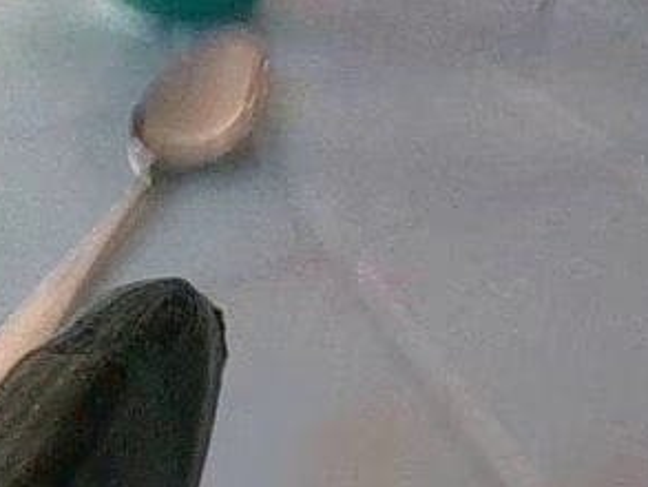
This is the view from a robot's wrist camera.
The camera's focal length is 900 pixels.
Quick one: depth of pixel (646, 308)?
22.0 centimeters
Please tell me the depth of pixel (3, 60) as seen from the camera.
39.0 centimeters
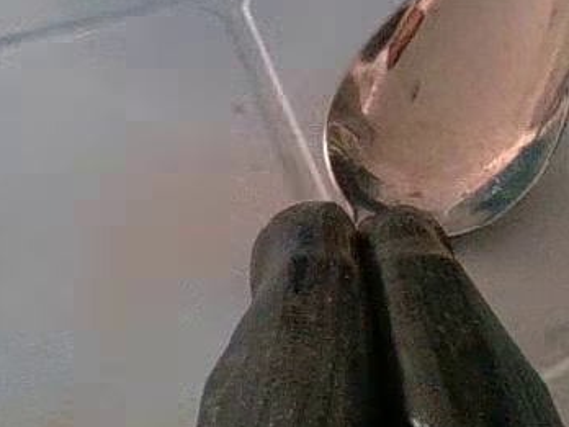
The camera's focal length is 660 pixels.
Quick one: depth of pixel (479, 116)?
11.9 centimeters
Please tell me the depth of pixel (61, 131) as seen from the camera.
12.9 centimeters
